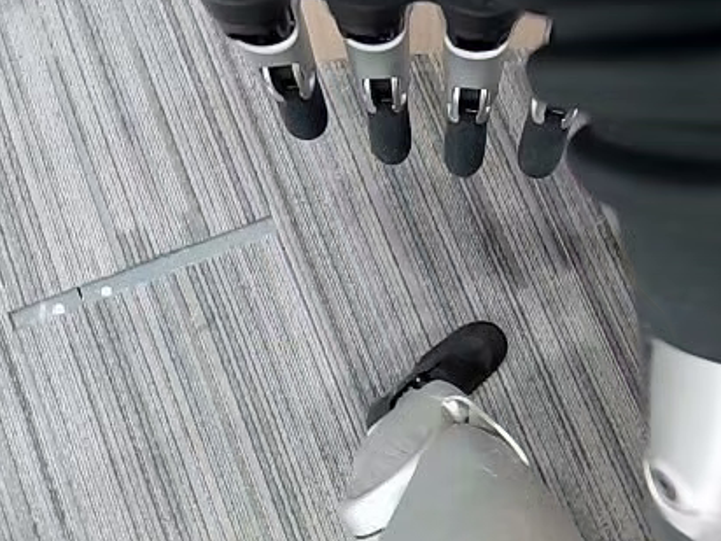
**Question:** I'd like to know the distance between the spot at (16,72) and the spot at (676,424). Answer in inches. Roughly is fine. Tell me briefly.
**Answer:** Estimated: 32in.

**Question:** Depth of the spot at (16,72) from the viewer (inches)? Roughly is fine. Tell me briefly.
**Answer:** 27in from the camera.

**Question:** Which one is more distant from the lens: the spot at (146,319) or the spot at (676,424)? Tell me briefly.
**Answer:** I think the spot at (146,319).

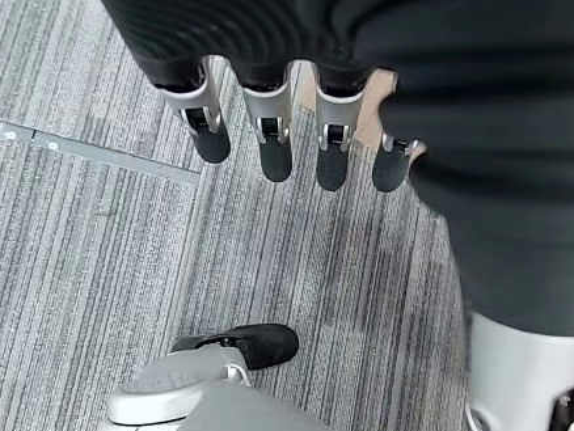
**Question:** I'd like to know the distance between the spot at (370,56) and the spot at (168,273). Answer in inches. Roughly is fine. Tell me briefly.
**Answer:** Estimated: 22in.

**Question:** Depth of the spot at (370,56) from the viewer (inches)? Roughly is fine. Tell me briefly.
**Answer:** 3in from the camera.

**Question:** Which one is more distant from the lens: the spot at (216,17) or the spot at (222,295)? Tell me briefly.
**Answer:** I think the spot at (222,295).

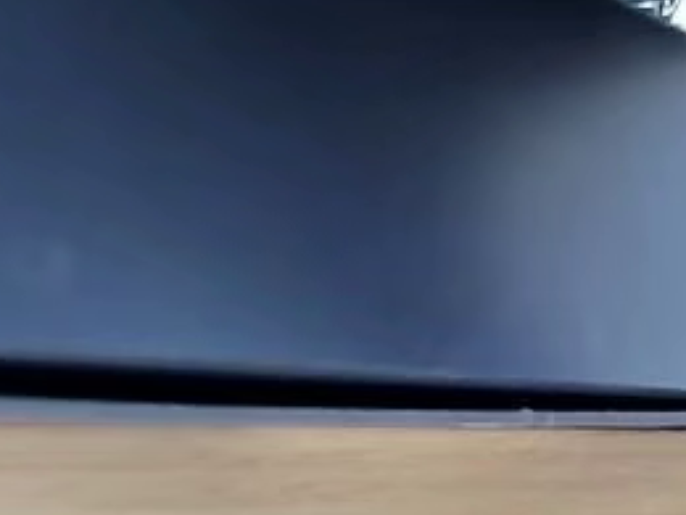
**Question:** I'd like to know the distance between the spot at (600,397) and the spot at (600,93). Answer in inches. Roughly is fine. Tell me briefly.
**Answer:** Estimated: 1in.

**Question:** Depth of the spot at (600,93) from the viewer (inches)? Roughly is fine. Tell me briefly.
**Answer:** 3in from the camera.

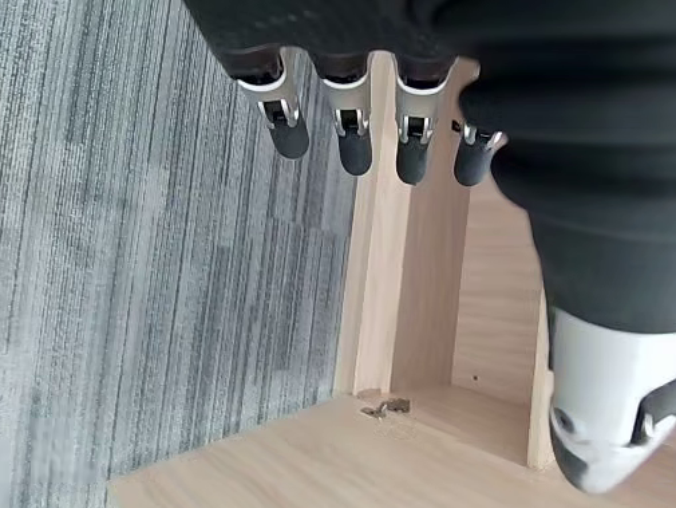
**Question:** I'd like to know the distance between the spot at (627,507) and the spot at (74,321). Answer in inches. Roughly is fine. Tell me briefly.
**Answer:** Estimated: 29in.

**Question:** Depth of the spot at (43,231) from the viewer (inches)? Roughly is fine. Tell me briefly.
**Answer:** 23in from the camera.

